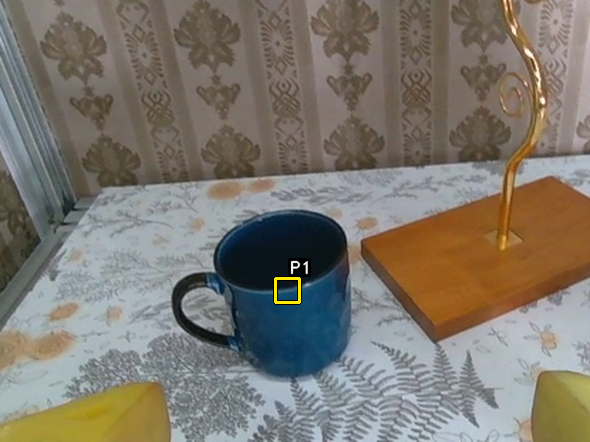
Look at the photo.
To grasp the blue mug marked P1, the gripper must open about 11.5 centimeters.
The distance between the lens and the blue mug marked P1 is 33.1 centimeters.
